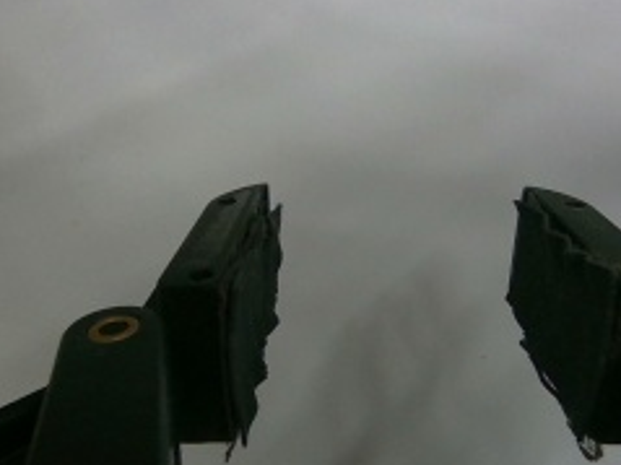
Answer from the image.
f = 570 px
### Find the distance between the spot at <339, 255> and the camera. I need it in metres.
0.172

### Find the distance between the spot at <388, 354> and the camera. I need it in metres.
0.154

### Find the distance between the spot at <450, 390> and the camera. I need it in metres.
0.150

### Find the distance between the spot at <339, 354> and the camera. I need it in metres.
0.154

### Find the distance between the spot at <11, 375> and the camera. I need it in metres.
0.146

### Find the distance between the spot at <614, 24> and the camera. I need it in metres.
0.257

